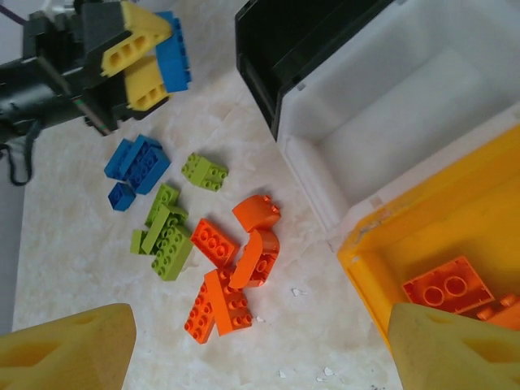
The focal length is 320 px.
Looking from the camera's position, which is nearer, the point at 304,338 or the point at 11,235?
the point at 304,338

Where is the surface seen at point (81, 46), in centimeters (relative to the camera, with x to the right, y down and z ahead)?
(-13.6, -11.6, 24.2)

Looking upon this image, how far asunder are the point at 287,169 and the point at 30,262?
2.032 feet

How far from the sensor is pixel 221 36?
444 millimetres

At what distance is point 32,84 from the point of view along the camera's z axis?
24.6 centimetres

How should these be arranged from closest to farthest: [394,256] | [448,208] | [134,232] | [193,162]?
1. [448,208]
2. [394,256]
3. [193,162]
4. [134,232]

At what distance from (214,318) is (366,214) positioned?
0.225m

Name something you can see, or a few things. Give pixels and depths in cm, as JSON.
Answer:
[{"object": "orange-yellow container", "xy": [430, 220], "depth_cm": 23.6}, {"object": "white container", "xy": [390, 106], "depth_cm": 29.0}]

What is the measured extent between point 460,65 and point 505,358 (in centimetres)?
26.8

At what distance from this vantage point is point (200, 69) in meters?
0.458

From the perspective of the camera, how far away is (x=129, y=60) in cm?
24.9

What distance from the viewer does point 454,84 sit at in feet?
0.862

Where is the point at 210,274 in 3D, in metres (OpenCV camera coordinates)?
(-0.053, 0.079, 0.335)

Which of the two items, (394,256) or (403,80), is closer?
(394,256)

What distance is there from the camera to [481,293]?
20.9cm

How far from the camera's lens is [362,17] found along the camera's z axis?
23.6cm

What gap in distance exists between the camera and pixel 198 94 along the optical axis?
0.448 metres

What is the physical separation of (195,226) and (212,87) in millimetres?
191
